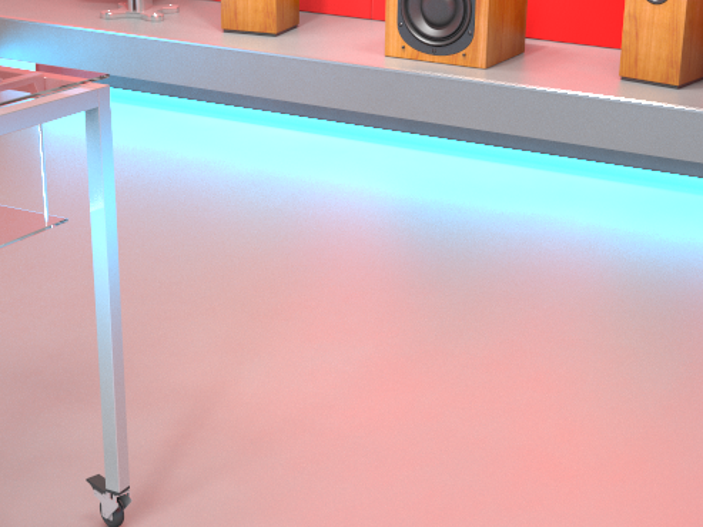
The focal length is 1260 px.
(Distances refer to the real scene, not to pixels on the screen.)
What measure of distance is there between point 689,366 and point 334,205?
49.2 inches

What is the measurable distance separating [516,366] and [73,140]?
2.03 metres

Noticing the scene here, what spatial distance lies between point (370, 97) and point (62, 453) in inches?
82.8

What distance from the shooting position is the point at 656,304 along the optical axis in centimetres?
280

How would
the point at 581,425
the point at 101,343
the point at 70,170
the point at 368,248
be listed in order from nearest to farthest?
the point at 101,343, the point at 581,425, the point at 368,248, the point at 70,170

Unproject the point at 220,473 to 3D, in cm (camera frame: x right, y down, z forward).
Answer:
(-21, 34, 209)

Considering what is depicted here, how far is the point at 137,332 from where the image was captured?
263 cm

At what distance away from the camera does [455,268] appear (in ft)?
9.84

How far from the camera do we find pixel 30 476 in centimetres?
208

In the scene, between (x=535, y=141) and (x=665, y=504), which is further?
(x=535, y=141)

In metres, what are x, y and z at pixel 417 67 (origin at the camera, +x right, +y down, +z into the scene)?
(0.21, -0.62, 3.98)

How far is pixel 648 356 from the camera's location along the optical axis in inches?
99.6

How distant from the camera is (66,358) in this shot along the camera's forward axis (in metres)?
2.50

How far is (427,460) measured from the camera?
2128 millimetres

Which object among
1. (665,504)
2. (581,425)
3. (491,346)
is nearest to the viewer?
(665,504)

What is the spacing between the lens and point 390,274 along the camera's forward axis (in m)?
2.96

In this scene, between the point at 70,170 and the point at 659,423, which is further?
the point at 70,170

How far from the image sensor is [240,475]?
2.09 meters

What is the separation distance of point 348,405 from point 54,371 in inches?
22.4

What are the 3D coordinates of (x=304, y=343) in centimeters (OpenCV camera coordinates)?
(-9, 16, 258)

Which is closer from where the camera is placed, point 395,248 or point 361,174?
point 395,248

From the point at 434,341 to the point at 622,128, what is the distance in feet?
4.37

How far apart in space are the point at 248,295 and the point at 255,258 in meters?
0.24
